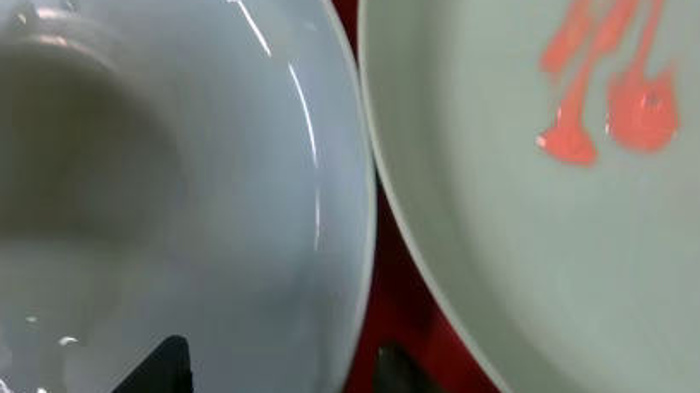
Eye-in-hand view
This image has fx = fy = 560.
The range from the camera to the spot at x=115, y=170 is 12.6 centimeters.
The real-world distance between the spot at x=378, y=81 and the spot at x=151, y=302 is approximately 7.0 centimeters.
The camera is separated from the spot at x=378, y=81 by 10.1 centimeters.
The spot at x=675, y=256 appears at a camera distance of 10.2 centimeters.
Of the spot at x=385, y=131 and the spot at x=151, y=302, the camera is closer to the spot at x=385, y=131.
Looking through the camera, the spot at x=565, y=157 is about 10.8 centimeters away.
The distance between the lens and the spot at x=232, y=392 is 11.5 centimeters.
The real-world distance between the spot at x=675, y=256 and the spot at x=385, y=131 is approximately 5.3 centimeters.
